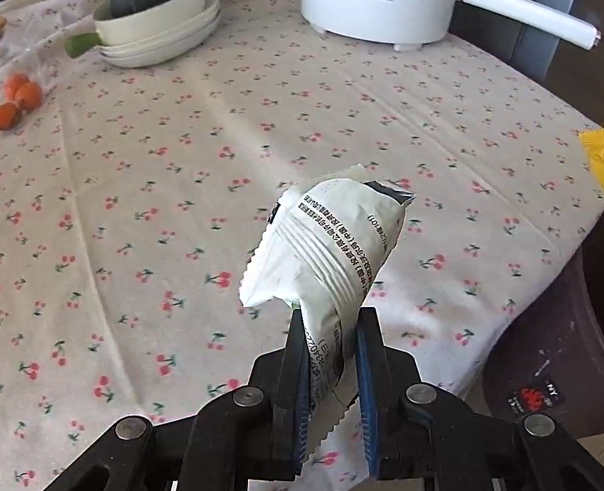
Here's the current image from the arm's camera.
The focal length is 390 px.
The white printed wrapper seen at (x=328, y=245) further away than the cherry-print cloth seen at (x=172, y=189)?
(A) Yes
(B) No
(B)
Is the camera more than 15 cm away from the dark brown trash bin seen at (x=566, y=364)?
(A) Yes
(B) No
(A)
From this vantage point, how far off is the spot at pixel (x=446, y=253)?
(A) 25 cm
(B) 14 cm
(A)
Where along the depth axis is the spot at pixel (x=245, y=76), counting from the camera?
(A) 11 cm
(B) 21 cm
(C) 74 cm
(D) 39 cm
(D)
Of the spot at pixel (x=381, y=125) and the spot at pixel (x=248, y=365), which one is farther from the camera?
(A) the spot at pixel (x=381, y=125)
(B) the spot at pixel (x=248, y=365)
(A)
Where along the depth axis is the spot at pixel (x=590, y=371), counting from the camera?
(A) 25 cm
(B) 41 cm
(A)
